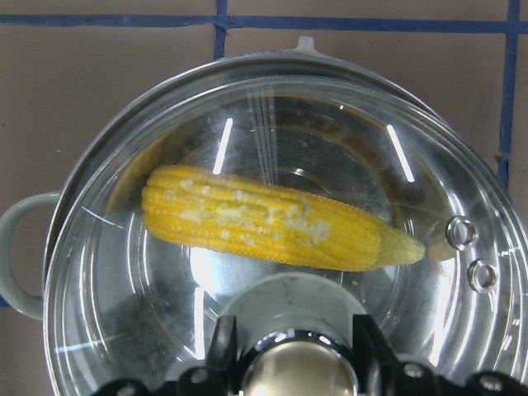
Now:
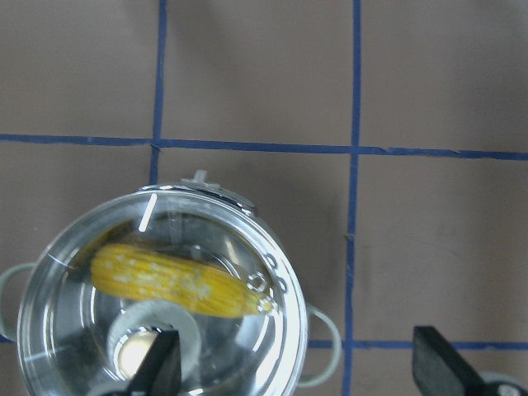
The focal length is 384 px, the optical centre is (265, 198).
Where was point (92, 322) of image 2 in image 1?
[147, 284]
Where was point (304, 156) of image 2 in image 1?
[438, 38]
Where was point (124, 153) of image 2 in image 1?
[174, 38]
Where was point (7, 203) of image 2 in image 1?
[13, 116]
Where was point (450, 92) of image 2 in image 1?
out of view
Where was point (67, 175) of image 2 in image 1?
[94, 73]
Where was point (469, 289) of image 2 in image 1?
out of view
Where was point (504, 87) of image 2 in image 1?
out of view
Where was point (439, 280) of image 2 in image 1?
out of view
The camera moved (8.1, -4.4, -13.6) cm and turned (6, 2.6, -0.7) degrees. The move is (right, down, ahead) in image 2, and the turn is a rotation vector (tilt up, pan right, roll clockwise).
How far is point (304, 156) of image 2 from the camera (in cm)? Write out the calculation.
Same point in image 1: (438, 38)
Lens distortion: small
With the camera's turn undone = (438, 38) rotated by (-6, -2.6, 0.7) degrees = (413, 88)
Shift in x = 413 - 304 = 109 px
Pixels from centre = 413 - 265 = 148 px
Depth = (focal length * move right - pixels from centre * move ahead) / shift = (384 * 8.1 - 148 * (-13.6)) / 109 = (3110.4 - (-2012.8)) / 109 = 5123.2 / 109 = 47.0 cm
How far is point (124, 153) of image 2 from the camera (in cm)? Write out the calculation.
Same point in image 1: (174, 38)
Lens distortion: small
With the camera's turn undone = (174, 38) rotated by (-6, -2.6, 0.7) degrees = (161, 81)
Shift in y = 81 - 153 = -72 px
Pixels from centre = 81 - 198 = -117 px
Depth = (focal length * move down - pixels from centre * move ahead) / shift = (384 * (-4.4) - (-117) * (-13.6)) / (-72) = (-1689.6 - 1591.2) / (-72) = -3280.8 / (-72) = 45.6 cm
